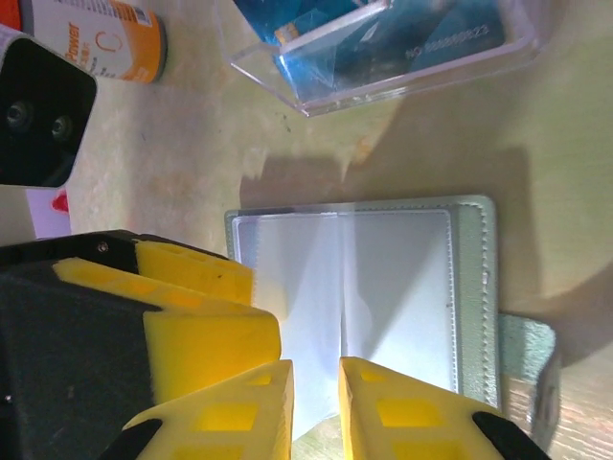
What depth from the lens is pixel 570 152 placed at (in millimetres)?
110

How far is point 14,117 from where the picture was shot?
0.352 feet

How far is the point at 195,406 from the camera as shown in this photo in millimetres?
68

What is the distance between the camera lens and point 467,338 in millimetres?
131

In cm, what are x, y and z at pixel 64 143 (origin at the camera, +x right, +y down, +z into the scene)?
(-8.7, -3.1, 13.1)

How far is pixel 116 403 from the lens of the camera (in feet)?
0.275

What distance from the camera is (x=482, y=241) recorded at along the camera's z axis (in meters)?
0.124

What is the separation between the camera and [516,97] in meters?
0.119

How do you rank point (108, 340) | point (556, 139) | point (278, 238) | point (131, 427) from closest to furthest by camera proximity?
point (131, 427) → point (108, 340) → point (556, 139) → point (278, 238)

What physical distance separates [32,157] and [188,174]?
161 mm

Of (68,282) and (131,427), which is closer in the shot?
(131,427)

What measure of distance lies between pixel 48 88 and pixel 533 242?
0.162 meters

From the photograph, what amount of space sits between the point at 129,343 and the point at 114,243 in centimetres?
7.3

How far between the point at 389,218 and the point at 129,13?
9.63 inches

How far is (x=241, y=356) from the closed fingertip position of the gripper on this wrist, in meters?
0.021

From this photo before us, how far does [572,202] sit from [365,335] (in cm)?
9.3

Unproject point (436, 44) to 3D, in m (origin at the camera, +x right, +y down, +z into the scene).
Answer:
(0.043, -0.063, 0.126)

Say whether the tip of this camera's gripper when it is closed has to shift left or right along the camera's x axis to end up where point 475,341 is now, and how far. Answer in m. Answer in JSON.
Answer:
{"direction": "right", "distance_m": 0.056}

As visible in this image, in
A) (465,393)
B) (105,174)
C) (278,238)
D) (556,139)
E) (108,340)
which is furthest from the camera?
(105,174)

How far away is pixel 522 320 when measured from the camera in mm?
123

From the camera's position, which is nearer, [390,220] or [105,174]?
[390,220]

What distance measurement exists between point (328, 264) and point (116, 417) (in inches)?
4.23

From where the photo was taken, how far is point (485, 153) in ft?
0.418

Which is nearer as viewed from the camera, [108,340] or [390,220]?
[108,340]

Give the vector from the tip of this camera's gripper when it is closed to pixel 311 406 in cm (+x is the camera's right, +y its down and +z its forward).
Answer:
(0.0, 6.0, 11.0)

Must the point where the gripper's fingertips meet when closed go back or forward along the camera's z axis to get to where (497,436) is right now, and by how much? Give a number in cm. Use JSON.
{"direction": "back", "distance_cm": 3.6}

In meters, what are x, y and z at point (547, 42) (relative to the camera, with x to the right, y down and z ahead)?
(0.072, -0.057, 0.111)
